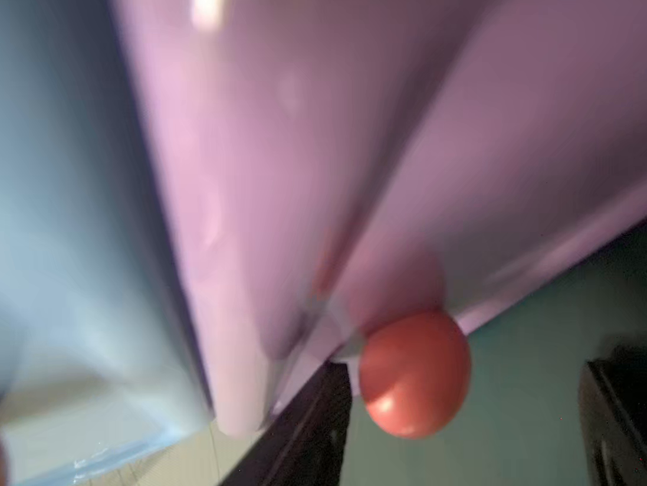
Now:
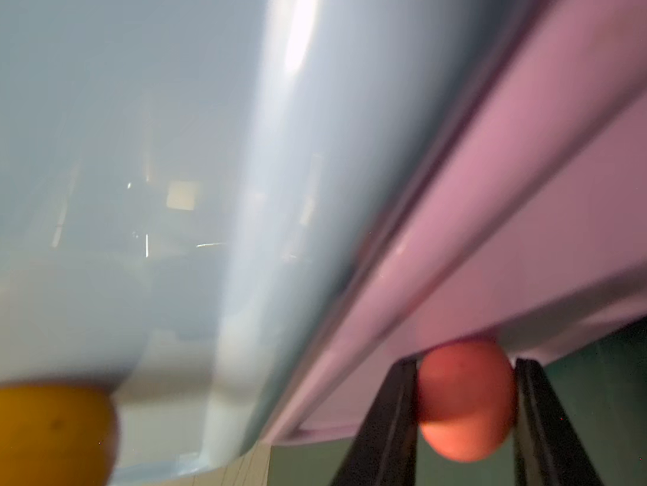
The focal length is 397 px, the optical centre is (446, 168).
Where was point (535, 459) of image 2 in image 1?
on the gripper
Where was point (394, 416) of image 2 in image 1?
on the gripper
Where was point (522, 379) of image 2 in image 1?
on the gripper
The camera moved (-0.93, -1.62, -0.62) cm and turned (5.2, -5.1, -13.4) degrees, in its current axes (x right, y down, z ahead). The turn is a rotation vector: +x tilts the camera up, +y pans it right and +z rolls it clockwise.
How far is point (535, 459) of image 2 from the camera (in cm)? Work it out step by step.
In image 1: it moves with the camera, so can't triangulate
Estimated depth ≈ 6.6 cm
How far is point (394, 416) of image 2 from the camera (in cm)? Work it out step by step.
In image 1: it moves with the camera, so can't triangulate
Estimated depth ≈ 7.5 cm
